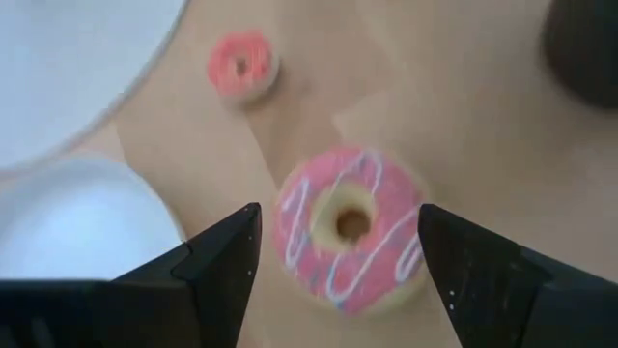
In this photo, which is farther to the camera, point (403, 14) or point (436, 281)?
point (403, 14)

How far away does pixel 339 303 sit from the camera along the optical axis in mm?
140

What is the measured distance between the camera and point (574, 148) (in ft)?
0.509

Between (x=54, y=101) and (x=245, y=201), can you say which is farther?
(x=54, y=101)

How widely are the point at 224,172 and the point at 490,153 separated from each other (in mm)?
155

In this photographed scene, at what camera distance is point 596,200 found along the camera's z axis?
5.81 inches

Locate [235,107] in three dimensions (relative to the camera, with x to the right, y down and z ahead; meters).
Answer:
(-0.050, -0.045, 0.210)

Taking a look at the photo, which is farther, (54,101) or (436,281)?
(54,101)

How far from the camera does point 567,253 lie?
0.477 feet

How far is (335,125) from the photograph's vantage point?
19.0cm

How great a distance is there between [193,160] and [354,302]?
0.447 feet

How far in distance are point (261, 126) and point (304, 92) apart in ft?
0.116

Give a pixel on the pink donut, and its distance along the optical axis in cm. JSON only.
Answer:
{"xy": [350, 229], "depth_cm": 16.4}

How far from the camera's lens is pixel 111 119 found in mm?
235

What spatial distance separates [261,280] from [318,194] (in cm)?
6.5

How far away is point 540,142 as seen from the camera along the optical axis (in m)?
0.160

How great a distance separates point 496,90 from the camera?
0.171 metres

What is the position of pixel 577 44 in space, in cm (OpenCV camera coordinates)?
(11.9, -5.7, 13.7)
